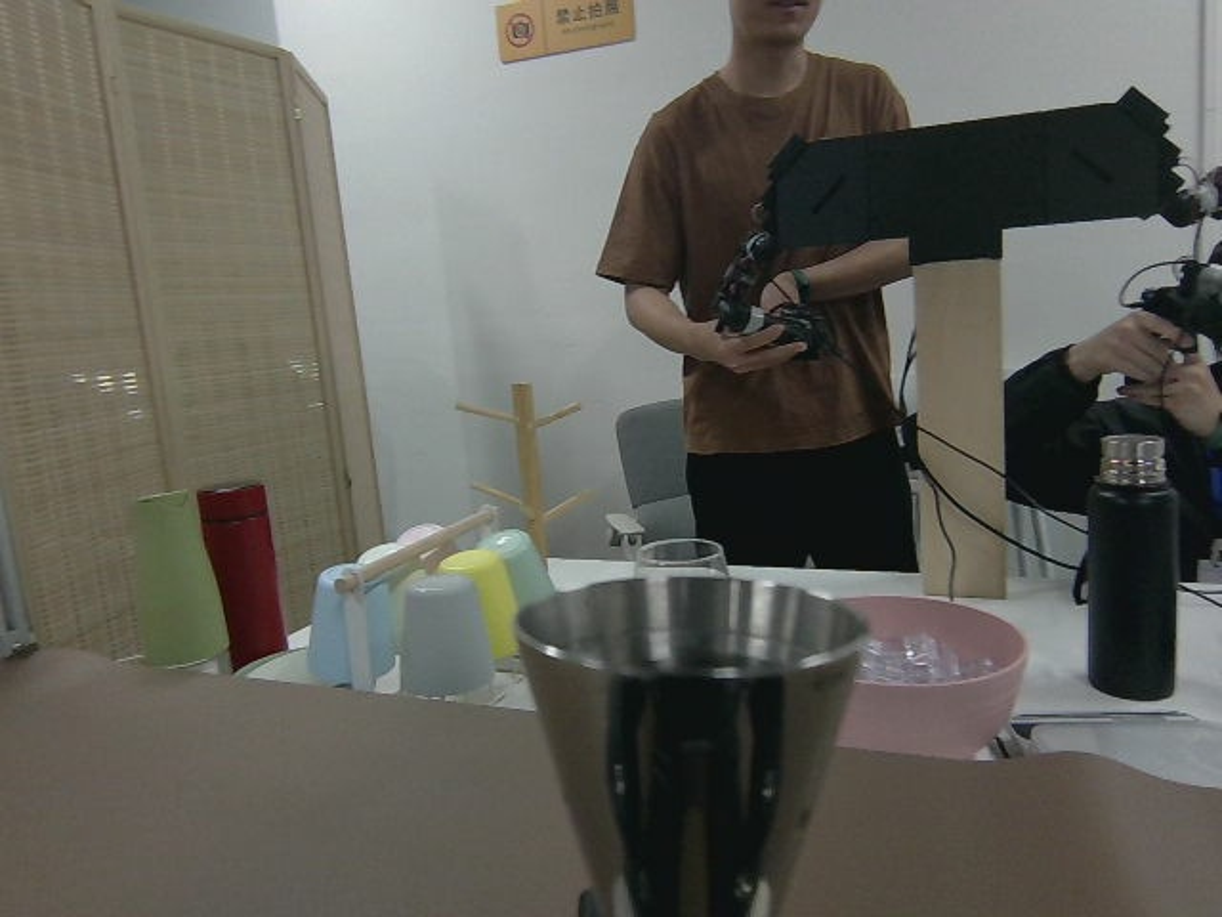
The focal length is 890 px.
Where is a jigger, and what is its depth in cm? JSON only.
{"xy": [694, 692], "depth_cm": 18.2}
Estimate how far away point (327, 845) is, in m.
0.454
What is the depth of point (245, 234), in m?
1.635
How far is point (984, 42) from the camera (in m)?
2.216
